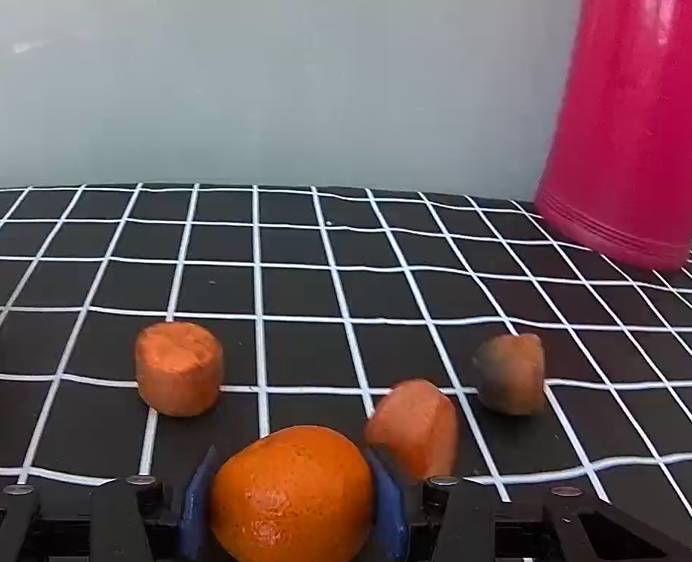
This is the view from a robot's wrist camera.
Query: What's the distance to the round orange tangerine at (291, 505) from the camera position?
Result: ~11.0cm
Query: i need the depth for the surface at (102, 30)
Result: ~33.4cm
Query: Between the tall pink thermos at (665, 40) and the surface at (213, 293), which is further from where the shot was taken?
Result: the tall pink thermos at (665, 40)
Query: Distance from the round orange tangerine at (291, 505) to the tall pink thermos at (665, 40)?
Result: ~35.1cm
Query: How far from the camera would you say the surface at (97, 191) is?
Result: ~33.9cm
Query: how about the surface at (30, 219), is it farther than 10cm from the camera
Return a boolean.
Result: true
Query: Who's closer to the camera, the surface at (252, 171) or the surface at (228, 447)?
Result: the surface at (228, 447)
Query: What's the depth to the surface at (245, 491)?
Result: ~11.3cm
